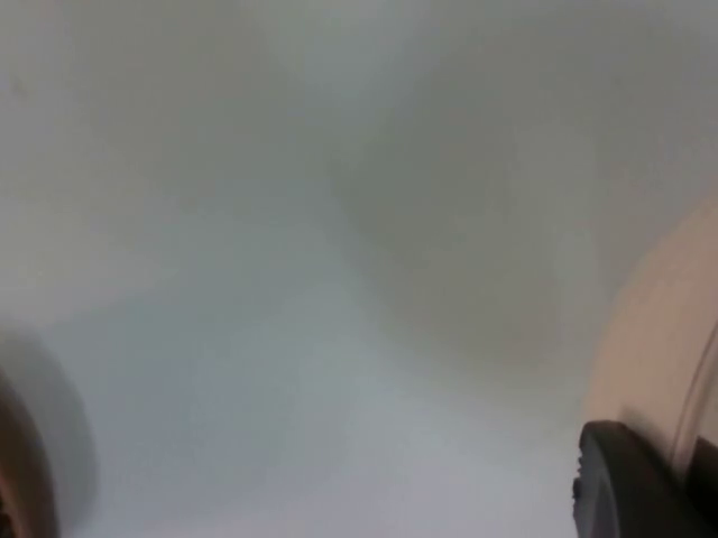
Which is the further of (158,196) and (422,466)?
(422,466)

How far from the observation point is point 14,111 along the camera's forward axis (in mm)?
193

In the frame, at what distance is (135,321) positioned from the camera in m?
0.208

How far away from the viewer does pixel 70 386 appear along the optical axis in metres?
0.209

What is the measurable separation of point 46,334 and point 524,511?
0.548 feet

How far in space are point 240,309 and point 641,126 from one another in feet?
0.459

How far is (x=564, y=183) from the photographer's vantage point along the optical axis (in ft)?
0.727

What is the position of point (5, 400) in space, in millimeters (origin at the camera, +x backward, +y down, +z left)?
(-207, 36, 107)

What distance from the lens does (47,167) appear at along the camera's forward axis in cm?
19.7

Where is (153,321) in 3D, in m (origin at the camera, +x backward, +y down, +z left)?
(-0.209, 0.012, 0.064)

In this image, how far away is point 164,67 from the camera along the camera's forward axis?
197 mm

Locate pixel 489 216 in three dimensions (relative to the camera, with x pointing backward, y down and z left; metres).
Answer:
(-0.220, -0.021, -0.040)

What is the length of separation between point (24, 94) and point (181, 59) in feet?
0.144

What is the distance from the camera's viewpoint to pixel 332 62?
0.204 m

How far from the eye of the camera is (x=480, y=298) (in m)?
0.224

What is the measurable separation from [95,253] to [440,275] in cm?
10.5

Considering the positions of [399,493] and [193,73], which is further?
[399,493]

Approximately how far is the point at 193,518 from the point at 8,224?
10.7 cm

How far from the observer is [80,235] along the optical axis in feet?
0.660

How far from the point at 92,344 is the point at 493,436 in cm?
13.2

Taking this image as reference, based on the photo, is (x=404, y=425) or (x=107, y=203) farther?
(x=404, y=425)
